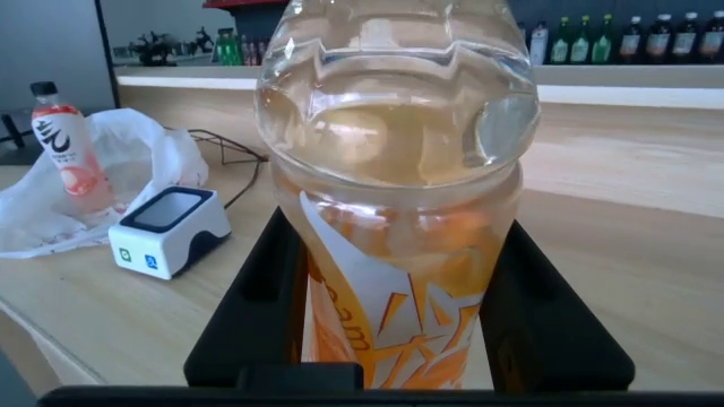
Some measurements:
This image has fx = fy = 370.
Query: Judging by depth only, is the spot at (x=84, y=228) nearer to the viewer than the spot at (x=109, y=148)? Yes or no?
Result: Yes.
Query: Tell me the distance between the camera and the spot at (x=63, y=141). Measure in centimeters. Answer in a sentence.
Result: The distance between the lens and the spot at (x=63, y=141) is 58.9 centimetres.
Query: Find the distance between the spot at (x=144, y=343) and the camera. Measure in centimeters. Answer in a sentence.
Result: The range from the camera to the spot at (x=144, y=343) is 37.5 centimetres.
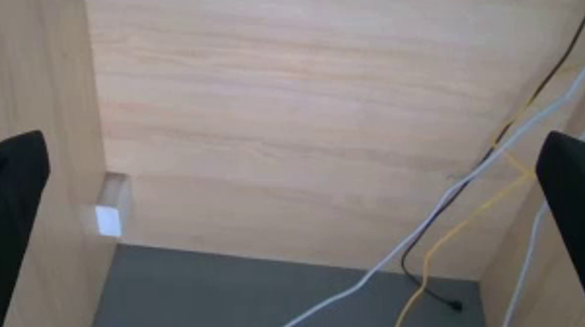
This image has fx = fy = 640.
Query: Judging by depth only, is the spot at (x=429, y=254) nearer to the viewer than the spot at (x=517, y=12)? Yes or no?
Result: No.
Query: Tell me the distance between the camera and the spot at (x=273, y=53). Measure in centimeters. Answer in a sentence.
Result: The distance between the lens and the spot at (x=273, y=53) is 101.2 centimetres.
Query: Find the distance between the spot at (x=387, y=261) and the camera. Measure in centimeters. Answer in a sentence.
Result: The range from the camera to the spot at (x=387, y=261) is 135.8 centimetres.
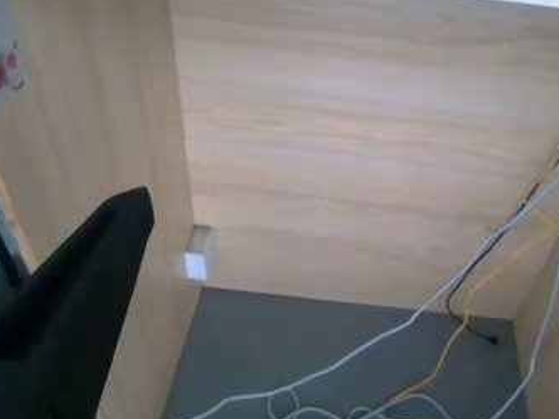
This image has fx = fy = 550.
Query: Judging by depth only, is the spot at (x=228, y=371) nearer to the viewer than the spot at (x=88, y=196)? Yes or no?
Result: No.
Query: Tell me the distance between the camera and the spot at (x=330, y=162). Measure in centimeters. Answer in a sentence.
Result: The distance between the lens and the spot at (x=330, y=162) is 108.7 centimetres.
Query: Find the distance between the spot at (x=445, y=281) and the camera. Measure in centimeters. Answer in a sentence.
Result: The range from the camera to the spot at (x=445, y=281) is 128.3 centimetres.
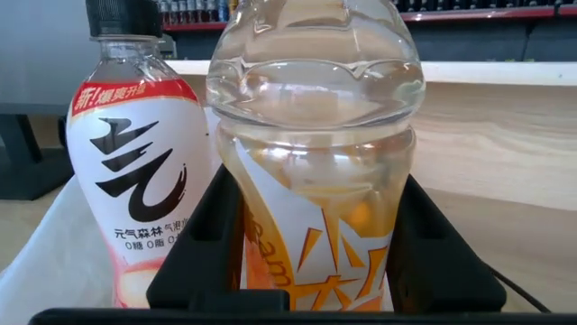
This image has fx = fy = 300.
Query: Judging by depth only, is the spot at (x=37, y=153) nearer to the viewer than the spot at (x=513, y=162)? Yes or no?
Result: No.
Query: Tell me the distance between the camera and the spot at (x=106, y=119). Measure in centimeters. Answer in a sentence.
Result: The distance between the lens and the spot at (x=106, y=119) is 12.6 centimetres.
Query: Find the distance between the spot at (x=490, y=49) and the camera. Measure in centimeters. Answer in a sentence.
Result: The range from the camera to the spot at (x=490, y=49) is 157.5 centimetres.
